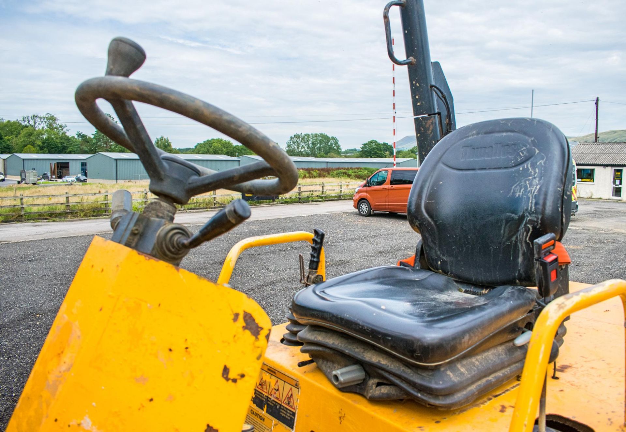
Operator: Work out how far the seat cushion at pixel x=415, y=312 is from the steering wheel at pixel x=169, y=165. Reply in plain English.
Robot: The distance separating the seat cushion at pixel x=415, y=312 and the steering wheel at pixel x=169, y=165 is roughly 0.61 m.
Operator: Depth estimate for the black operator seat at pixel x=459, y=247, please. Reply in plain English.
Robot: Seen from the camera, the black operator seat at pixel x=459, y=247 lies at a depth of 1.78 m.
Operator: Find the depth of the control lever at pixel x=219, y=223. Reply in plain English.
Robot: From the look of it, the control lever at pixel x=219, y=223 is 1.00 m from the camera.
